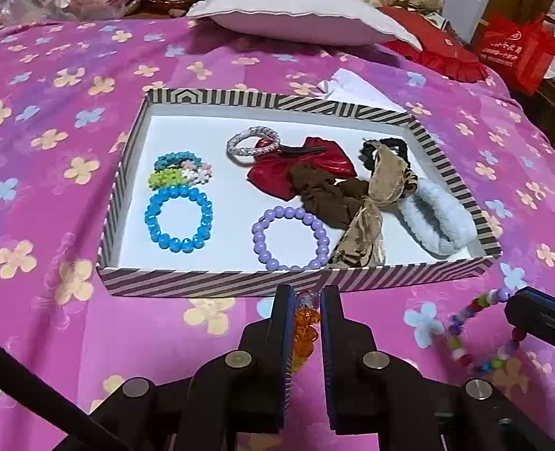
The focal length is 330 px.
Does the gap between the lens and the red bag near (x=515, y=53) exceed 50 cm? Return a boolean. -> True
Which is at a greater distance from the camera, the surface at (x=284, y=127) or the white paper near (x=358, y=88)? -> white paper near (x=358, y=88)
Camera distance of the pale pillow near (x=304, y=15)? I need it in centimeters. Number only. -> 45.7
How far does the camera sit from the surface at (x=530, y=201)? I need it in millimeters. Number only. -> 397
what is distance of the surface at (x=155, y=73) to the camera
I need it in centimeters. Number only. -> 42.4
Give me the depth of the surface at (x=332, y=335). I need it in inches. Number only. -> 3.6
